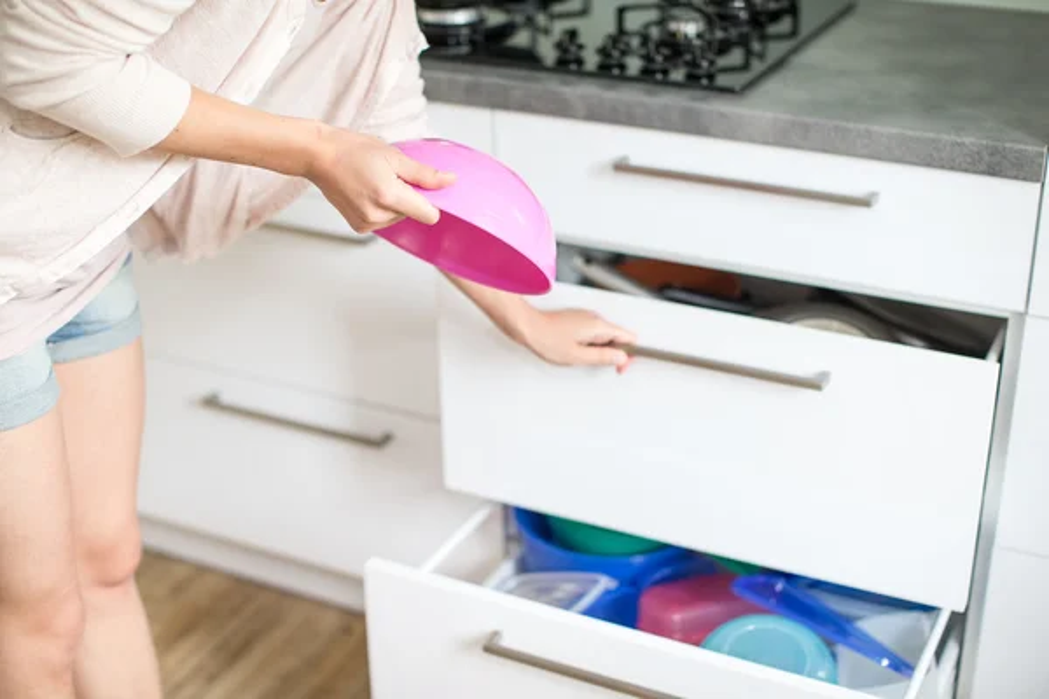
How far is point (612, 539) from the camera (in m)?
1.70
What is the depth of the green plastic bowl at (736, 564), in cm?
164.5
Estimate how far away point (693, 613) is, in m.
1.61
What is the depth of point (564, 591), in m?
1.67
